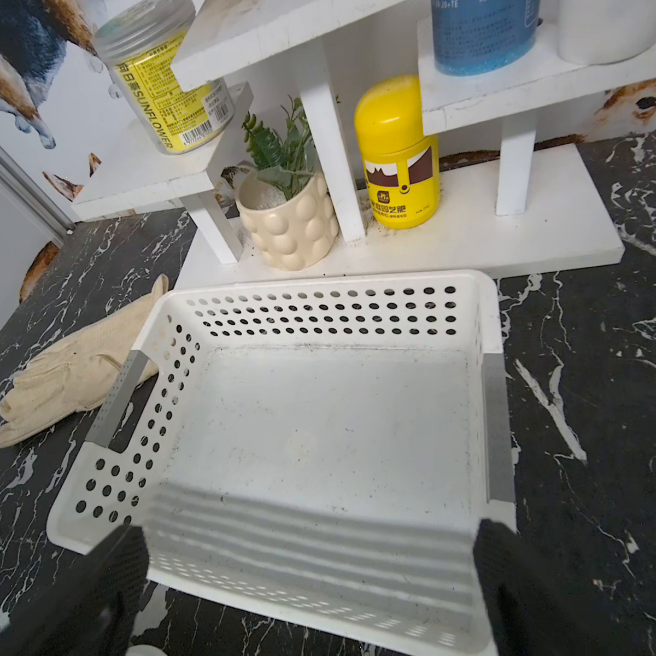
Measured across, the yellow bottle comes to 0.068 m.
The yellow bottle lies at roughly 0.330 m from the camera.
